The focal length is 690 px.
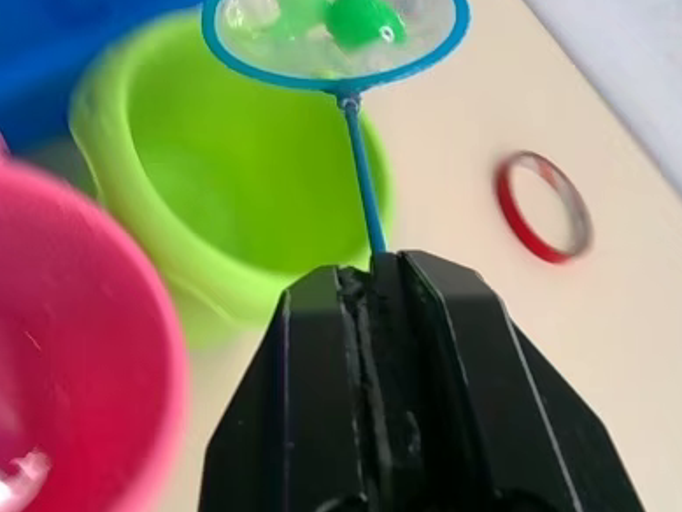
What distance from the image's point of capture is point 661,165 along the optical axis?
2.072ft

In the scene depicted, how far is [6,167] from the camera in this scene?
172 mm

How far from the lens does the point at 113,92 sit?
0.712 ft

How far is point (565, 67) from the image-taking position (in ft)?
2.094

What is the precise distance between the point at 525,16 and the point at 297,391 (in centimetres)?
64.3

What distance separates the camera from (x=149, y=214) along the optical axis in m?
0.210

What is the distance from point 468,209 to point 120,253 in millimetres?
297

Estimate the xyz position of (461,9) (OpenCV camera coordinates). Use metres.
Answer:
(0.035, -0.072, 0.202)

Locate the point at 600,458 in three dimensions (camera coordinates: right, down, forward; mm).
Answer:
(23, 18, 62)

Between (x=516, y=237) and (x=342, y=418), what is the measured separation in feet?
1.365

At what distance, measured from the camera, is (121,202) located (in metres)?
0.211

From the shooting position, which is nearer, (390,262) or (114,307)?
(390,262)

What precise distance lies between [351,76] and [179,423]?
10.5 cm

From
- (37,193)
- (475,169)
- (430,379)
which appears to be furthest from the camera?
(475,169)

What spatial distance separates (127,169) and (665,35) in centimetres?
51.6

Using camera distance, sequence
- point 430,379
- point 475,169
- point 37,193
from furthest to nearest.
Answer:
point 475,169 → point 37,193 → point 430,379

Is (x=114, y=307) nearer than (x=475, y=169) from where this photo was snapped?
Yes

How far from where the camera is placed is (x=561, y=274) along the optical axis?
475 millimetres

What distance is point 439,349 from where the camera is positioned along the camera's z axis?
0.068 meters

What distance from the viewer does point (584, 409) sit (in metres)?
0.065

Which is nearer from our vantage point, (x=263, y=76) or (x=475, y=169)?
(x=263, y=76)

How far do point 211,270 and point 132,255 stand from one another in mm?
33

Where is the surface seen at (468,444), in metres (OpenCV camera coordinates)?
(0.011, 0.017, 0.061)
